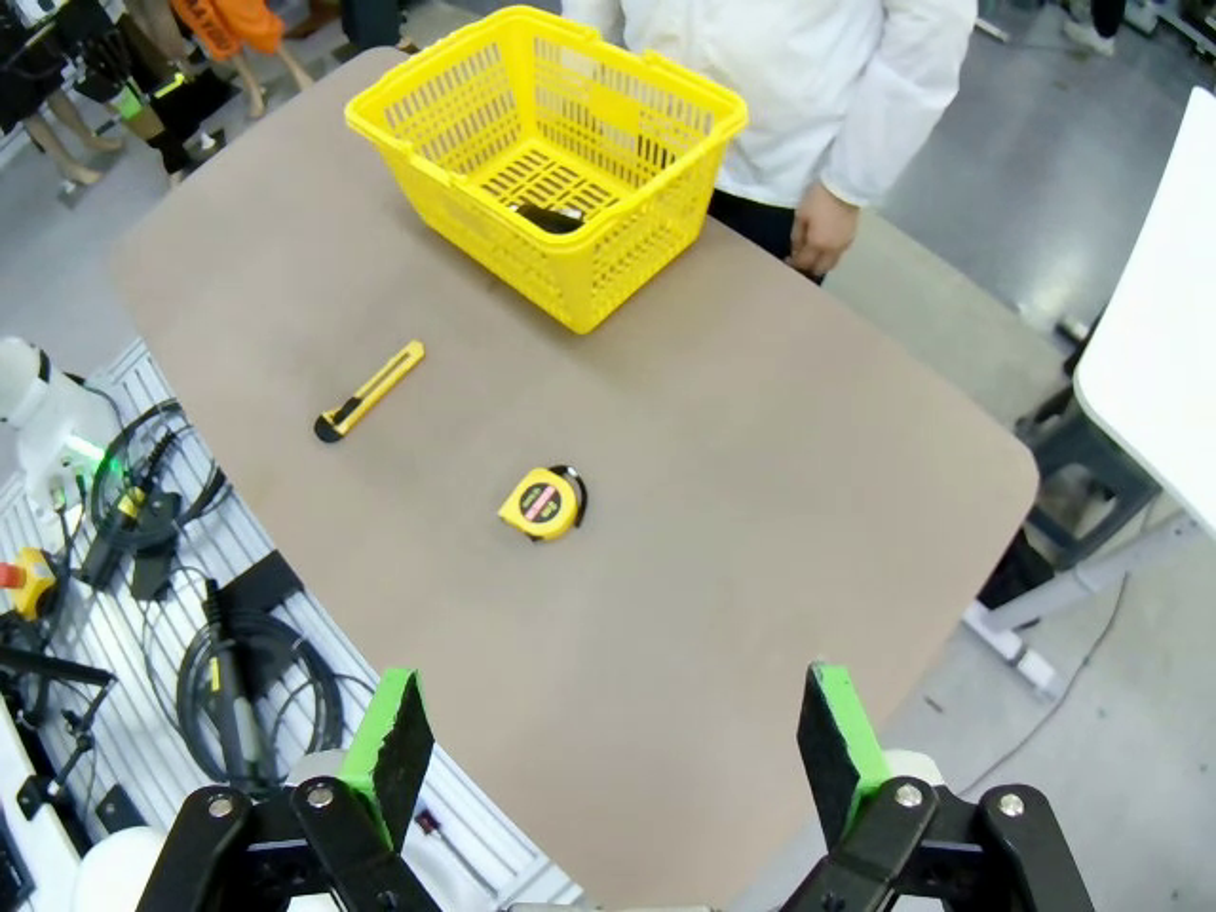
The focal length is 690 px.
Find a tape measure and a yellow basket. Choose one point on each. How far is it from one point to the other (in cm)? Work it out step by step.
Tape measure: at (546, 502), depth ≈ 61.2 cm
Yellow basket: at (521, 109), depth ≈ 77.4 cm
Gap in the image plane ≈ 48.1 cm
Depth gap = 77.4 - 61.2 = 16.2 cm
Total distance = sqrt(gap in the image plane^2 + depth gap^2) = sqrt(48.1^2 + 16.2^2) = 50.8 cm
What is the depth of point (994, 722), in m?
1.37
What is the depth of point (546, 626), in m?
0.59
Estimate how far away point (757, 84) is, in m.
0.65
